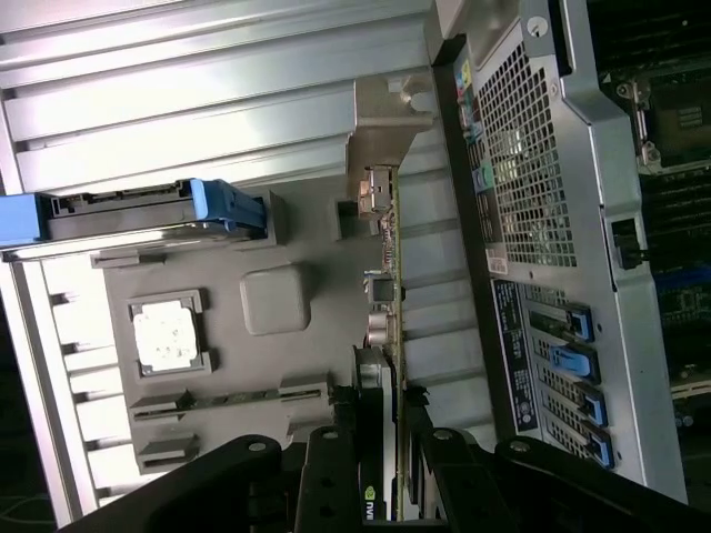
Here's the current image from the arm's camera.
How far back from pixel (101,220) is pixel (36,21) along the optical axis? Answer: 5.7 inches
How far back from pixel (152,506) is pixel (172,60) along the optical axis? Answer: 9.9 inches
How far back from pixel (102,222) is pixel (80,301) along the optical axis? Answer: 6.2 inches
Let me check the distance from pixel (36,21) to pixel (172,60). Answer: 4.2 inches
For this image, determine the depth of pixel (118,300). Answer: 13.1 inches
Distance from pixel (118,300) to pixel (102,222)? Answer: 6.8 inches
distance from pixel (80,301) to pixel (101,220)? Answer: 7.7 inches
